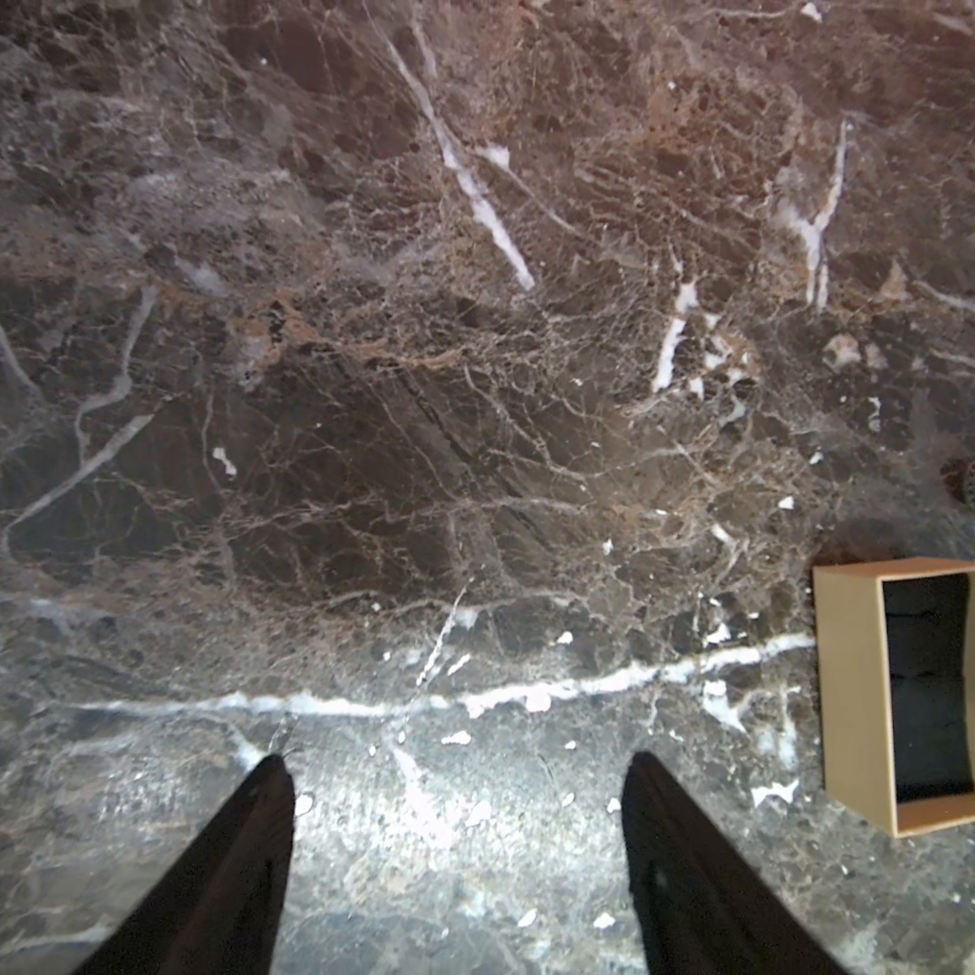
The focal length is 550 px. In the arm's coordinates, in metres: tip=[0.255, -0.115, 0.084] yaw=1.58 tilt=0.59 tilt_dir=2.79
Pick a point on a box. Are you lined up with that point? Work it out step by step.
Box: at (935, 739)
Where the gripper would land: (396, 671)
Error right in the image ≈ 0.182 m
Error up in the image ≈ -0.028 m
Image right, in the arm's axes = (cos(yaw), sin(yaw)) = (cos(1.58), sin(1.58)) = (-0.009, 1.000)
Image up, in the arm's axes = (-sin(yaw), cos(yaw)) = (-1.000, -0.009)
Move = error right × image right + error up × image up = 0.182 × (-0.009, 1.000) + (-0.028) × (-1.000, -0.009) = (0.026, 0.182) m
Goal = tip + move = (0.255, -0.115) + (0.026, 0.182) = (0.281, 0.067) m
Distance to move = √(0.026² + 0.182²) = 0.184 m
Lined up (within 0.02 m)? 0.184 ≥ 0.02, so no
